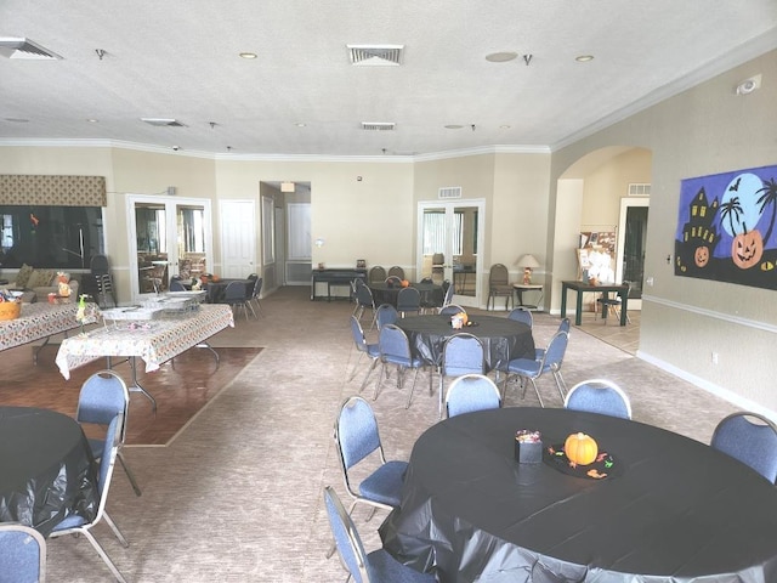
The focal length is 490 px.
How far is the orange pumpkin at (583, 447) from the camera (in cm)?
202.5
